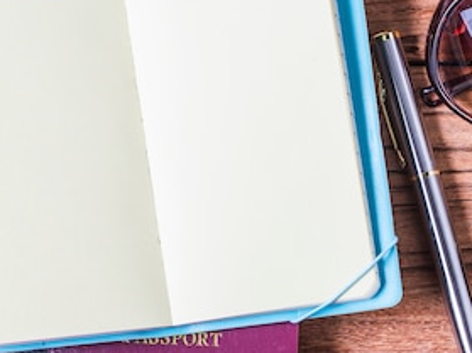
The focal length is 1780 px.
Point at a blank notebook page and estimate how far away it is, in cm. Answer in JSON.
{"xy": [251, 135], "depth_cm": 61.5}
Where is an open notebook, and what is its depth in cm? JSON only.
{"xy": [148, 152], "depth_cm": 62.1}
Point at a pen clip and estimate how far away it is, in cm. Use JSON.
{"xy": [388, 122], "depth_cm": 64.2}
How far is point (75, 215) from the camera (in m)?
0.612
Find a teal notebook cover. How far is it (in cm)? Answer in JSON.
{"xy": [366, 154], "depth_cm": 62.0}
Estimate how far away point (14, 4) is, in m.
0.614
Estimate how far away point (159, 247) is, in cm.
61.7
